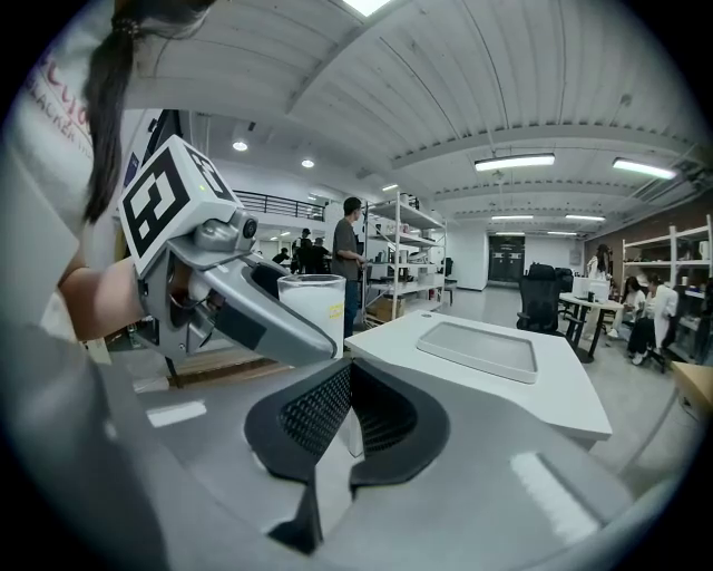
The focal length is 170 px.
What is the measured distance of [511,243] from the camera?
4763 millimetres

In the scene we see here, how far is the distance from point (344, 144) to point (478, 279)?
5.816m

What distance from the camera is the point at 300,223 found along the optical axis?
727.6 centimetres

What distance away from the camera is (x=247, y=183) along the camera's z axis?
5243mm

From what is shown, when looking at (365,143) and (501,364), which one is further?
(365,143)

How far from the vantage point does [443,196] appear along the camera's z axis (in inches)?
137.61

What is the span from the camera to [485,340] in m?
0.466

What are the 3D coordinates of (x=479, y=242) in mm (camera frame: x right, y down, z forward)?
(4245, -1391, 5011)

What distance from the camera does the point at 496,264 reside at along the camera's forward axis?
17.154 feet

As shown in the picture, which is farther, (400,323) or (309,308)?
(400,323)

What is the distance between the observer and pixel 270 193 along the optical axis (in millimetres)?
5970

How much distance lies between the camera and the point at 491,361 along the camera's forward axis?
35.3 cm

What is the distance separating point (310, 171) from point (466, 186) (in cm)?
584.9

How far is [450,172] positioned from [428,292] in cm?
251.7

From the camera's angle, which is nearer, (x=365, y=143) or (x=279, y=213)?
(x=365, y=143)

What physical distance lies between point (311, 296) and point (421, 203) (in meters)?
4.179

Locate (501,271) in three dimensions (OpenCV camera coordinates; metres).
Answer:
(5.364, -0.413, 5.111)
